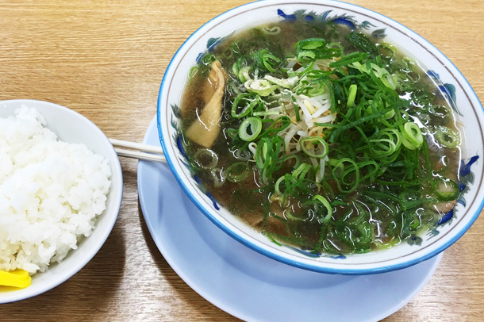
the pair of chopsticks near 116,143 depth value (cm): 40
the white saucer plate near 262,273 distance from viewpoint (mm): 369
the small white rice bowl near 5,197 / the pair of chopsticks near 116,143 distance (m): 0.08
